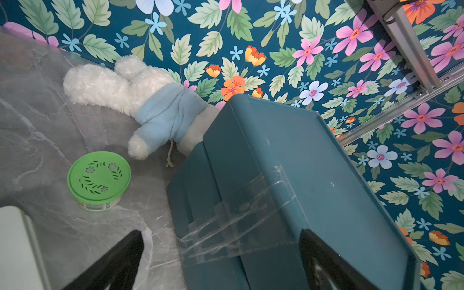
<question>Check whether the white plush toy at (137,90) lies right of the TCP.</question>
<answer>No.</answer>
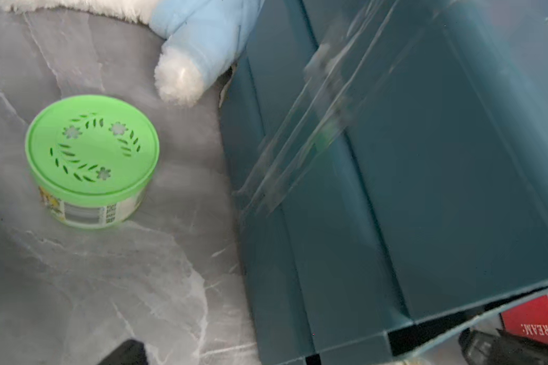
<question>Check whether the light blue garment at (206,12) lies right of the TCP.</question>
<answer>No.</answer>
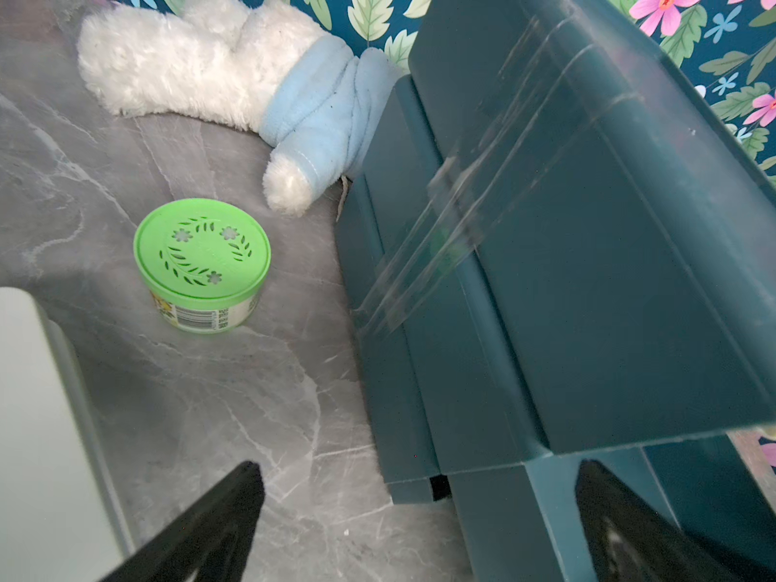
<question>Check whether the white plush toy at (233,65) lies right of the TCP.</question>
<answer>No.</answer>
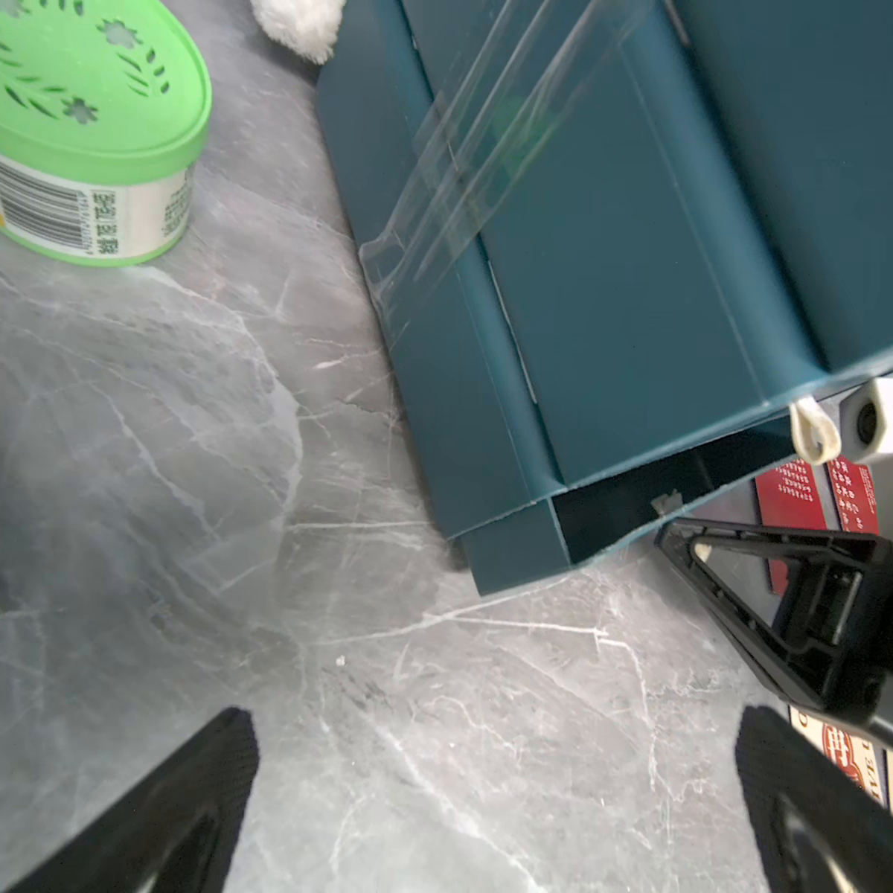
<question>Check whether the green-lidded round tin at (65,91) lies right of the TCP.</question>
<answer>No.</answer>
